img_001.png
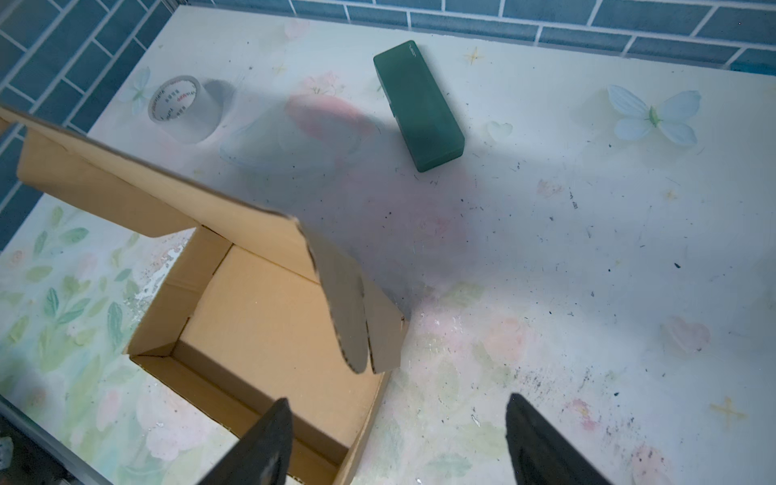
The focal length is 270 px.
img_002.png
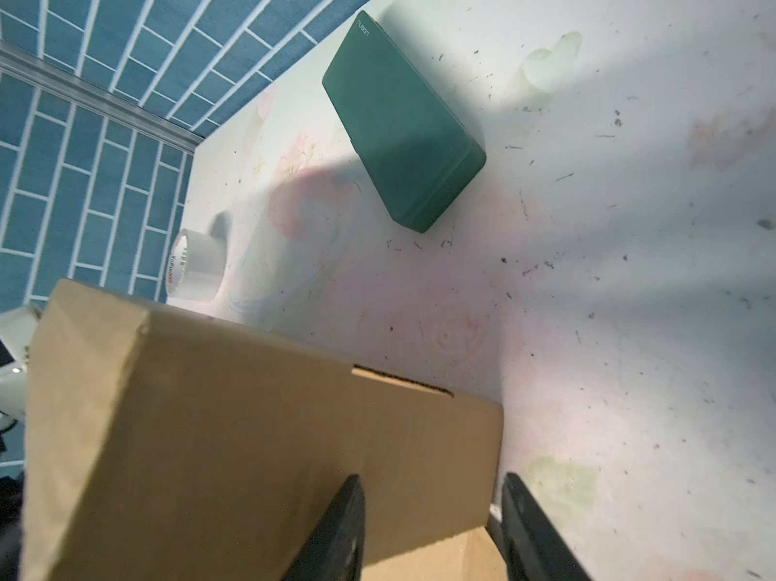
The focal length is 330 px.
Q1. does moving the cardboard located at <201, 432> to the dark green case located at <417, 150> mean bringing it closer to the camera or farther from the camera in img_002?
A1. Farther.

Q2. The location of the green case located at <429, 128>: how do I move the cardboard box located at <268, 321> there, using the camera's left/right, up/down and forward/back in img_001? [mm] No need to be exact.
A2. Right by 209 mm; up by 238 mm; forward by 21 mm.

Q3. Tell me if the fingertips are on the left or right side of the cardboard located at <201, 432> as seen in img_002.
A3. Right.

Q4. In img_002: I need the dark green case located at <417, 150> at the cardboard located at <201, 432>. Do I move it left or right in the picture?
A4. Left.

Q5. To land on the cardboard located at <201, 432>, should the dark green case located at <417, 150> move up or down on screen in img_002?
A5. Down.

